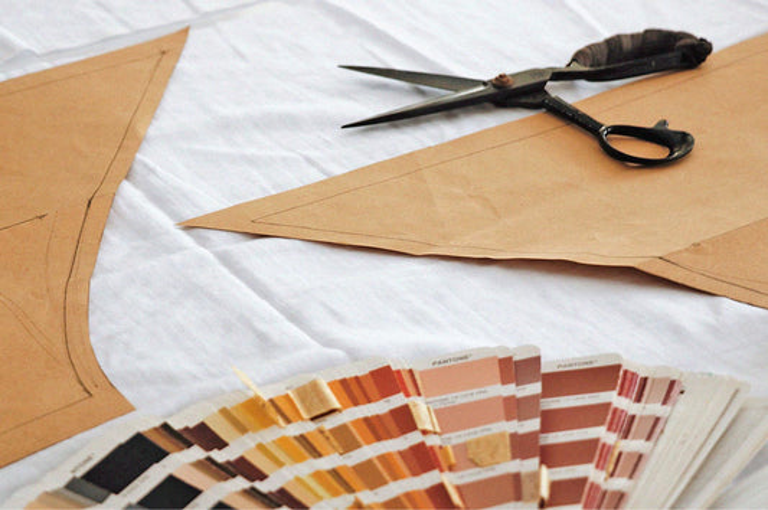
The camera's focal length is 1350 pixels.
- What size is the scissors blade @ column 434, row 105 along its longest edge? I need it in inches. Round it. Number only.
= 5
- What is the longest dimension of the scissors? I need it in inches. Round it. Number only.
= 11
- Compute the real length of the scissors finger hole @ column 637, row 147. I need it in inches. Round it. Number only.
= 2
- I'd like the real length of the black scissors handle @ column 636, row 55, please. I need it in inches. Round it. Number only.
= 5
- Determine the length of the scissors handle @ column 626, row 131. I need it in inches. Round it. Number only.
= 4
